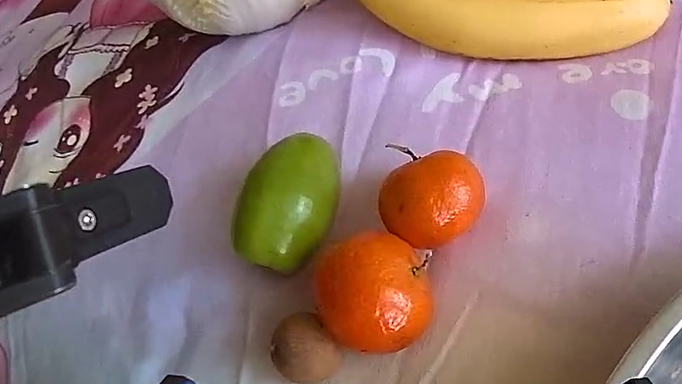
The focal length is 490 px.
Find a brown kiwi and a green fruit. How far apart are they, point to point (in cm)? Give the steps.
Brown kiwi: at (302, 351), depth: about 15.3 cm
Green fruit: at (284, 214), depth: about 16.3 cm
Offset across the image: about 4.5 cm
Depth offset = 16.3 - 15.3 = 1.0 cm
Total distance = sqrt(offset across the image^2 + depth offset^2) = sqrt(4.5^2 + 1.0^2) = 4.6 cm
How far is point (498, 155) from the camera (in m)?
0.19
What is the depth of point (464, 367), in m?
0.16
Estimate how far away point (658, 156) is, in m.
0.17
